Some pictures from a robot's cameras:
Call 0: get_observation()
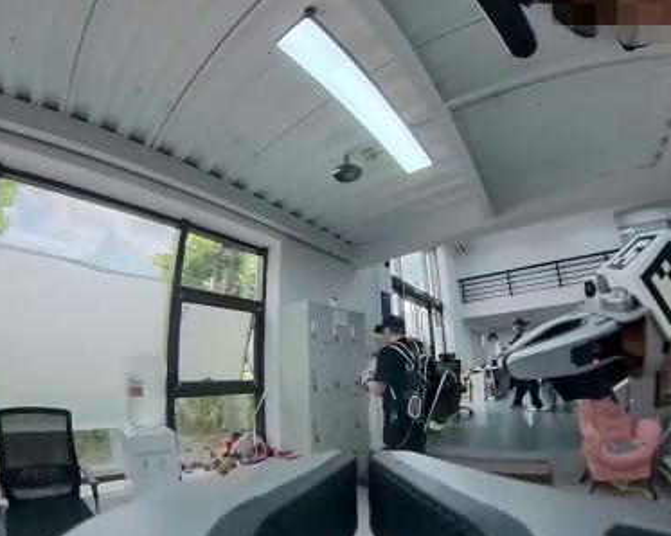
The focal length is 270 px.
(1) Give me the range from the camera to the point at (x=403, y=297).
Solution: 5.34 m
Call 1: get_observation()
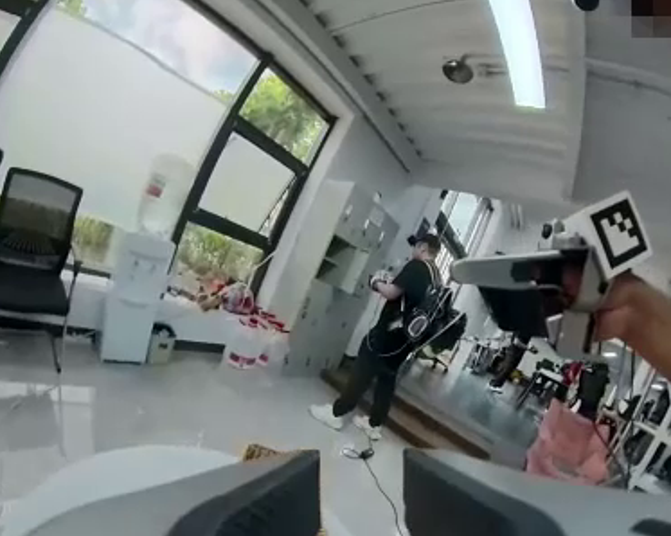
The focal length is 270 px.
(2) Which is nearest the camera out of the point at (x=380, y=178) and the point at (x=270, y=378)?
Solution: the point at (x=270, y=378)
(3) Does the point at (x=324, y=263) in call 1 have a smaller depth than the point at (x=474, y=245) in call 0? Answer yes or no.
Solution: yes
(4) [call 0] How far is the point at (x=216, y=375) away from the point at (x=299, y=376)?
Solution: 0.82 m
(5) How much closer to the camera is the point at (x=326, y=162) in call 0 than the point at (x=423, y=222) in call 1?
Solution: 1.78 m
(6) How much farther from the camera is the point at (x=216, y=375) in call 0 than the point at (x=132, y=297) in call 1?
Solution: 0.86 m
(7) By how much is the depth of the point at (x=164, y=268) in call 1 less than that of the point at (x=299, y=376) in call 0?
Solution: 0.67 m
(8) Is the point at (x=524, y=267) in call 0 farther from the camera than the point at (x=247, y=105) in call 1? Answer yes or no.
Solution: yes
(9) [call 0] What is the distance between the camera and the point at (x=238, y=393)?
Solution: 2.40 m
